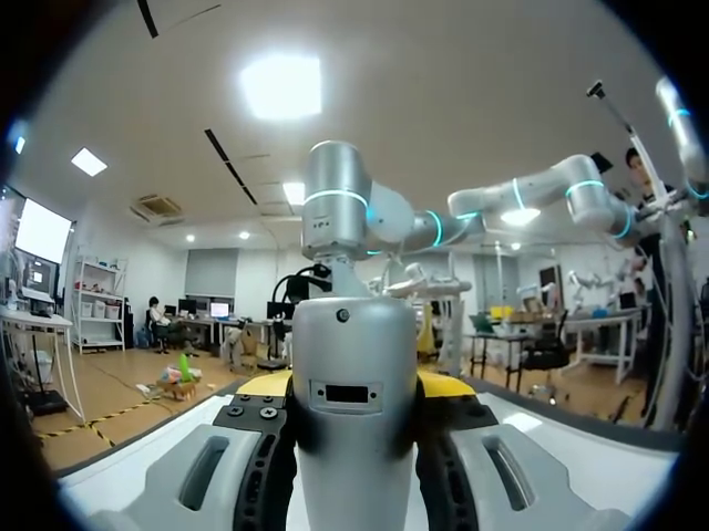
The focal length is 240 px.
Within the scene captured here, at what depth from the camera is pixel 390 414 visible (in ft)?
0.235

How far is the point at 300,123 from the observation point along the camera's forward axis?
1.810 metres

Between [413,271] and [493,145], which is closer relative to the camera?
[413,271]

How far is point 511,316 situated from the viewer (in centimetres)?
368.2

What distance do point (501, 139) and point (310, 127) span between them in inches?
76.89

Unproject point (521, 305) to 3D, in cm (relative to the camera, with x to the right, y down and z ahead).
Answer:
(330.6, 66.3, 396.8)

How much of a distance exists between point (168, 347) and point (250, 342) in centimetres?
257.8

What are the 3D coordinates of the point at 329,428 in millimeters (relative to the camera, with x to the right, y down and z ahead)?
(-11, 55, 70)

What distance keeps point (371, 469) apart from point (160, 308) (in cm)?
582.8

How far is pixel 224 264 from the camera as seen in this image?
4.621m

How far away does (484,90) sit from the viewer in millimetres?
1287

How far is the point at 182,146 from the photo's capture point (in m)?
1.712

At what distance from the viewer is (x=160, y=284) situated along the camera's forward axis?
3878 millimetres

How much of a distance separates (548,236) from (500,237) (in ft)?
4.558

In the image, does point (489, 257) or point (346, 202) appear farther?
point (489, 257)

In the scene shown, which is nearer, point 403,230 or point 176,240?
point 403,230

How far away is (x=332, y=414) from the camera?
0.232 feet

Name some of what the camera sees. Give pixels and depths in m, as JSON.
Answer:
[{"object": "probe", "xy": [355, 397], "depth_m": 0.072}]
